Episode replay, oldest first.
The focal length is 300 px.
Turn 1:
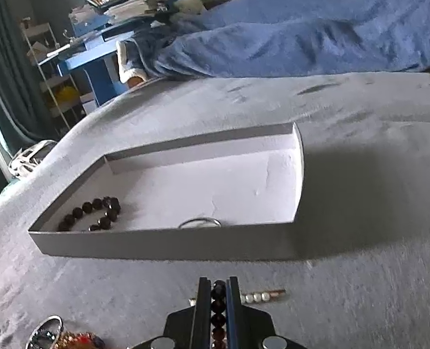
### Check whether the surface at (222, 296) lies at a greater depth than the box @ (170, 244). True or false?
false

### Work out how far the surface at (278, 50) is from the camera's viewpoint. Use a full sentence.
From the lens, the surface at (278, 50) is about 90.4 cm away.

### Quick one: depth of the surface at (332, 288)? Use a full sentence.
The surface at (332, 288) appears at a camera distance of 17.9 cm.

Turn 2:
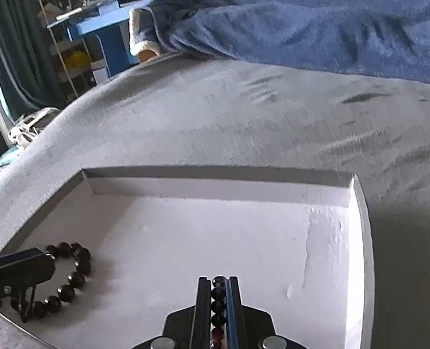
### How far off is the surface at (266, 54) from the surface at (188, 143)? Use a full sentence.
The straight-line distance between the surface at (188, 143) and the surface at (266, 54) is 54.4 cm.

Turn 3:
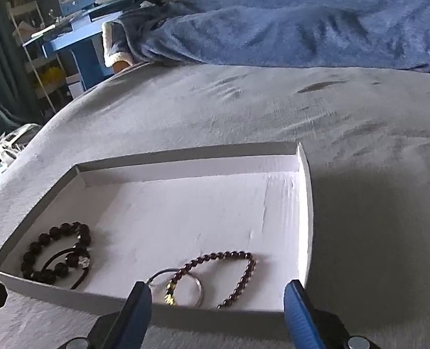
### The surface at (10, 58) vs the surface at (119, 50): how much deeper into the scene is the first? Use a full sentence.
The range offset of the surface at (10, 58) beyond the surface at (119, 50) is 64.3 cm.

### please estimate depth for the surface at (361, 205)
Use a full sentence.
Measured from the camera, the surface at (361, 205) is 25.3 cm away.

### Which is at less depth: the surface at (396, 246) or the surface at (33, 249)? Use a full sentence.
Of the surface at (396, 246) and the surface at (33, 249), the shallower in depth is the surface at (396, 246).

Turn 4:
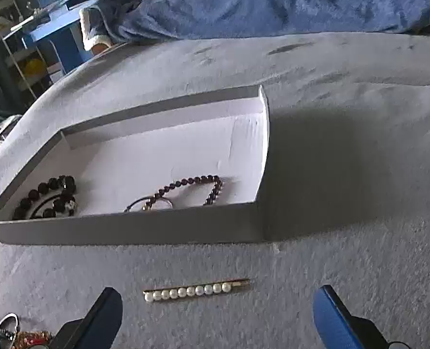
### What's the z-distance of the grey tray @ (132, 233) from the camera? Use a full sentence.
The grey tray @ (132, 233) appears at a camera distance of 20.7 cm.

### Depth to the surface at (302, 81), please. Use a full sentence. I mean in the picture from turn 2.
The distance between the lens and the surface at (302, 81) is 60.8 cm.

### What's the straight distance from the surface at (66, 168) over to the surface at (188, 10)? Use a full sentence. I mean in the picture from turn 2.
The actual distance between the surface at (66, 168) and the surface at (188, 10) is close to 80.9 cm.

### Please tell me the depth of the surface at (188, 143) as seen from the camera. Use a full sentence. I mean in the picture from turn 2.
Looking through the camera, the surface at (188, 143) is about 41.2 cm away.

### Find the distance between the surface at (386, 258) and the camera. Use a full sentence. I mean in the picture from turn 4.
Looking through the camera, the surface at (386, 258) is about 15.7 cm away.

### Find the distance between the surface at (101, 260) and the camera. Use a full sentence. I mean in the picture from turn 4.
Along the camera's viewing axis, the surface at (101, 260) is 21.3 cm out.

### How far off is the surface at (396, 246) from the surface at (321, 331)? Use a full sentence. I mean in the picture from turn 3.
As the crow flies, the surface at (321, 331) to the surface at (396, 246) is 17.2 cm.

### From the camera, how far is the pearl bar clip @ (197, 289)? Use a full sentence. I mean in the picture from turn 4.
The depth at the pearl bar clip @ (197, 289) is 17.1 cm.

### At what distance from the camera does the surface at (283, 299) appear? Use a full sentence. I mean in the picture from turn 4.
Along the camera's viewing axis, the surface at (283, 299) is 15.5 cm out.

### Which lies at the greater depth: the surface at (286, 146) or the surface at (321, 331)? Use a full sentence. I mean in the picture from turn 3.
Of the surface at (286, 146) and the surface at (321, 331), the more distant from the viewpoint is the surface at (286, 146).

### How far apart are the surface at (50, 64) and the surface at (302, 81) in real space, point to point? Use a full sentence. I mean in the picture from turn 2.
The surface at (302, 81) lies at a distance from the surface at (50, 64) of about 186.0 cm.

